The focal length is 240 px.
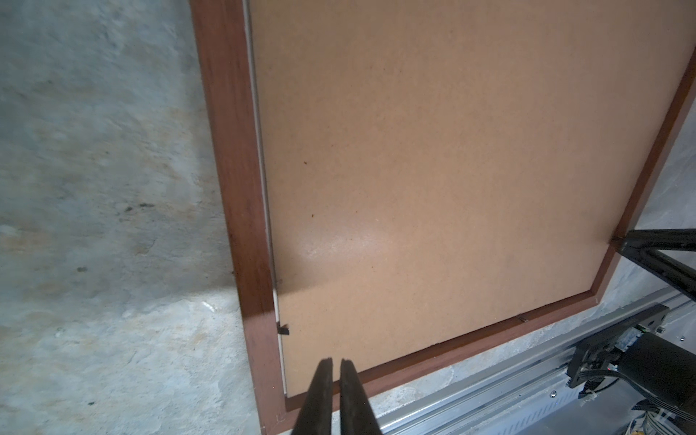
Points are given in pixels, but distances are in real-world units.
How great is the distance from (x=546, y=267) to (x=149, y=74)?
10.95 inches

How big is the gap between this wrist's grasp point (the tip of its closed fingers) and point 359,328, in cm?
5.6

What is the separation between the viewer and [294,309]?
5.05 inches

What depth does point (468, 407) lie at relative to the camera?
0.250m

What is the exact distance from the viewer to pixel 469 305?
0.181 metres

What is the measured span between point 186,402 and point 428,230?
0.158 meters

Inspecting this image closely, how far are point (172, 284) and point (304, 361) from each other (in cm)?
8.1

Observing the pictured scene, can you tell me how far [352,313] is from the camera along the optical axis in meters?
0.142

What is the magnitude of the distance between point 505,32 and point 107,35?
16.1 cm

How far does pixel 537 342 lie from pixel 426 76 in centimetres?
29.7

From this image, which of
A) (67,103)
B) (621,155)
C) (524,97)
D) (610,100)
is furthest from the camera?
(621,155)

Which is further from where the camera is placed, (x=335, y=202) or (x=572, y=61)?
(x=572, y=61)

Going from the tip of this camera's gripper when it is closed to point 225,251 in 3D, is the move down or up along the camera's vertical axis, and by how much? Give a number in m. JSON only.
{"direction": "up", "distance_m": 0.042}

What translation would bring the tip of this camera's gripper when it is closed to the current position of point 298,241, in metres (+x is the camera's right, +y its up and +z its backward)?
(-0.018, 0.045, -0.023)

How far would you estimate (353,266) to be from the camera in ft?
0.432

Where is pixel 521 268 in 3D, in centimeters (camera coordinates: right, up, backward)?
(14.4, -2.8, -18.9)

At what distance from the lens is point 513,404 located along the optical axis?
28.8 cm

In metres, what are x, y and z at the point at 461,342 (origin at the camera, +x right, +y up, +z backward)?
(0.096, -0.082, -0.188)

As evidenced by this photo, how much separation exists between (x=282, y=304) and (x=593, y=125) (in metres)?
0.226

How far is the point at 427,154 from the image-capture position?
12.4 cm

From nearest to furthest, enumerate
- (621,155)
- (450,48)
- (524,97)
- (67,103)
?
1. (67,103)
2. (450,48)
3. (524,97)
4. (621,155)

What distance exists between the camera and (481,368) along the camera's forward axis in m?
0.238

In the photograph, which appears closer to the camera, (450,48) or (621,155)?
(450,48)

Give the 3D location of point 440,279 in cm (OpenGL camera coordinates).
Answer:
(6.8, -3.1, -15.8)

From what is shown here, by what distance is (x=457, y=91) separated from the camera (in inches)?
4.67

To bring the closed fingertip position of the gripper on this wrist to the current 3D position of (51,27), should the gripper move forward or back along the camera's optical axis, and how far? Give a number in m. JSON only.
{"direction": "back", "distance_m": 0.024}

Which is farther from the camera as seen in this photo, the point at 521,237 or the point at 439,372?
the point at 439,372
